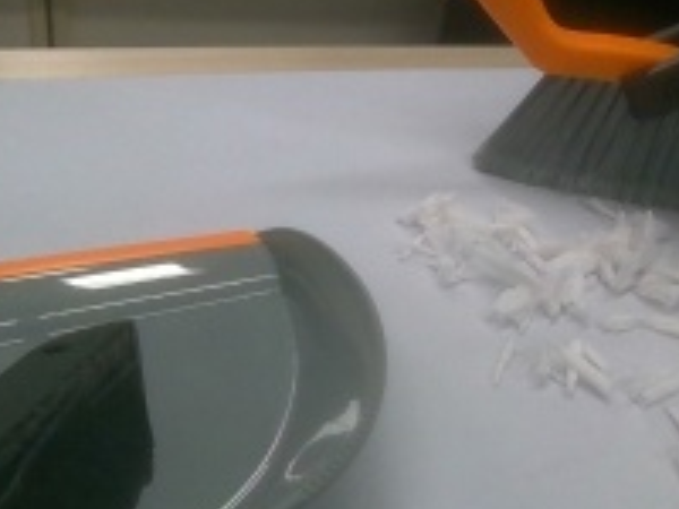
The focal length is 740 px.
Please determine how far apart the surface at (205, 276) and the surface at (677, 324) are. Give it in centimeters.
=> 18.4 cm
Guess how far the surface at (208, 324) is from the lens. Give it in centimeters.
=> 23.7 cm
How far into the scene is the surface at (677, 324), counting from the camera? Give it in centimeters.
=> 28.4 cm
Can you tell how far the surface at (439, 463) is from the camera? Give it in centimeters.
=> 20.6 cm
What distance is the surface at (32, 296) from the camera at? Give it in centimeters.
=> 23.2 cm
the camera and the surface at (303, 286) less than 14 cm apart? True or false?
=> false
